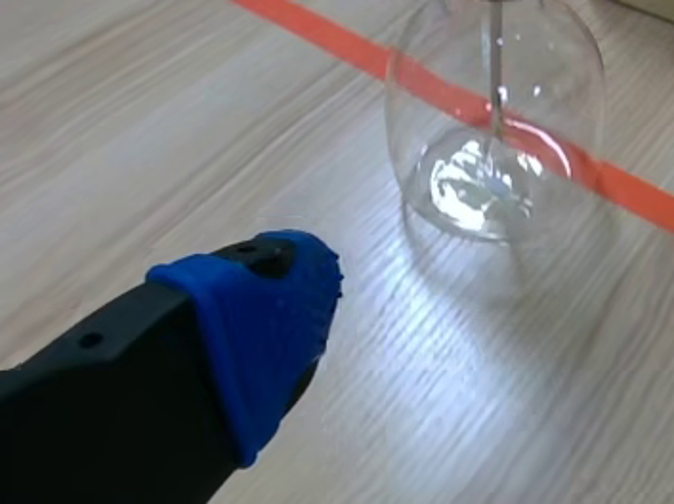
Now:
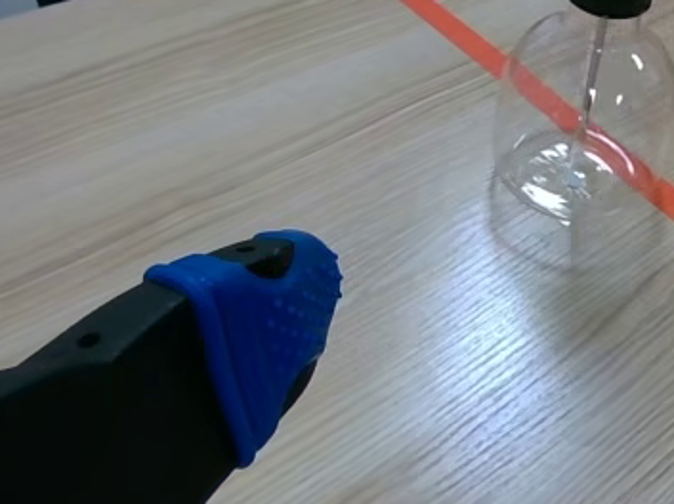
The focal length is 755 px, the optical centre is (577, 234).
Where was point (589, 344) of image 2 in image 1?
[568, 390]
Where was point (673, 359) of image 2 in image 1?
[668, 383]
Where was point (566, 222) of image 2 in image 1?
[503, 242]
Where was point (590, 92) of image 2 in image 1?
[500, 88]
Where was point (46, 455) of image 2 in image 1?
on the gripper
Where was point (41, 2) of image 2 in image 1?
out of view
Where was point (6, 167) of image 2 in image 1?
out of view
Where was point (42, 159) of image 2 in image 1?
out of view
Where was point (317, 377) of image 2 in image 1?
out of view
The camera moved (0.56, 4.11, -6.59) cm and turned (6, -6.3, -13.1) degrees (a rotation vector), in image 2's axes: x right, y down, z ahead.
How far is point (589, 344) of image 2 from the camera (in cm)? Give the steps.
Same point in image 1: (568, 390)
Lens distortion: small
Corrected for the turn = (568, 390) rotated by (-6, 6.3, 13.1) degrees = (606, 478)
Shift in y = 478 - 344 = 134 px
Pixels from centre = 478 - 234 = 244 px
Depth = (focal length * move down - pixels from centre * move ahead) / shift = (755 * 4.11 - 244 * (-6.59)) / 134 = (3103.05 - (-1607.96)) / 134 = 4711.01 / 134 = 35.2 cm
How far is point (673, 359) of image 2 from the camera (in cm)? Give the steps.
Same point in image 1: (668, 383)
Lens distortion: small
Corrected for the turn = (668, 383) rotated by (-6, 6.3, 13.1) degrees = (709, 497)
Shift in y = 497 - 359 = 138 px
Pixels from centre = 497 - 234 = 263 px
Depth = (focal length * move down - pixels from centre * move ahead) / shift = (755 * 4.11 - 263 * (-6.59)) / 138 = (3103.05 - (-1733.17)) / 138 = 4836.22 / 138 = 35.0 cm
